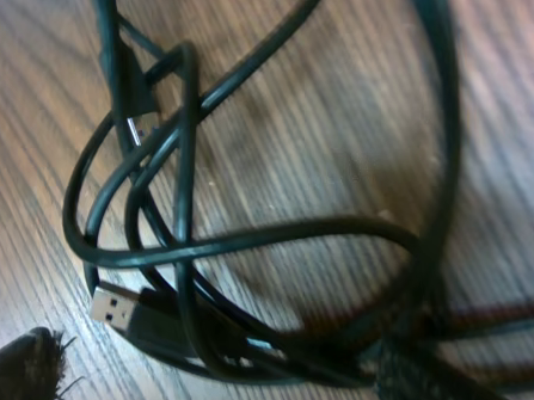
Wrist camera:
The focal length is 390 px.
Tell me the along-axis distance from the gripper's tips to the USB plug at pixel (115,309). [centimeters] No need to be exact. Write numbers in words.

two centimetres

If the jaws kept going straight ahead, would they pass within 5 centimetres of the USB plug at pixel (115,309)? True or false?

true

